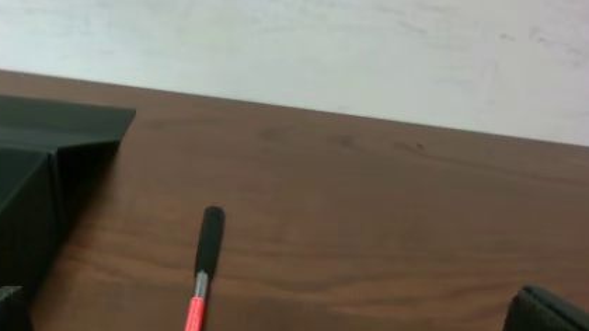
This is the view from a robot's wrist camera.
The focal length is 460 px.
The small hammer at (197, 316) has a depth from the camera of 0.29 m.
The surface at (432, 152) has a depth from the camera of 0.58 m.
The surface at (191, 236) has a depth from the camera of 0.37 m.
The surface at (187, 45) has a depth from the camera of 0.57 m.
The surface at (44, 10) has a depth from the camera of 0.55 m.
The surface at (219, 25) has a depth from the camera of 0.56 m.
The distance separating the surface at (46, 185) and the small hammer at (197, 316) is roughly 0.14 m.
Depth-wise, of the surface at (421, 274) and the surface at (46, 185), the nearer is the surface at (46, 185).
